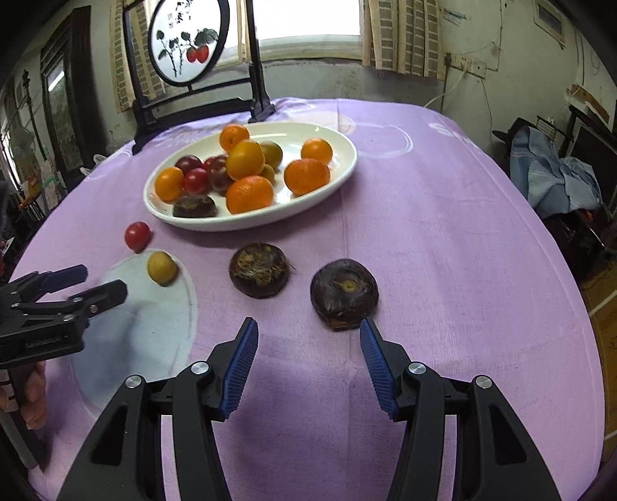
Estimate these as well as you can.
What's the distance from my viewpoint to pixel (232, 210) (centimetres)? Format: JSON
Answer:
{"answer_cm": 19.4}
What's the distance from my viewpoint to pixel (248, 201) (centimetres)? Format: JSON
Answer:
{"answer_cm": 18.7}
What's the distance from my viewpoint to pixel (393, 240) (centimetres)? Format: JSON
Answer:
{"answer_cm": 18.9}
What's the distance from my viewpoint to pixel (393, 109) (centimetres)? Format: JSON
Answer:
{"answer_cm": 43.4}
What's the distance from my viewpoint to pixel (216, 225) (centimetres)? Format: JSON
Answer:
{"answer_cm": 17.3}
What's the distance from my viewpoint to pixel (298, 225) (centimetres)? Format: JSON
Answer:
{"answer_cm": 21.0}
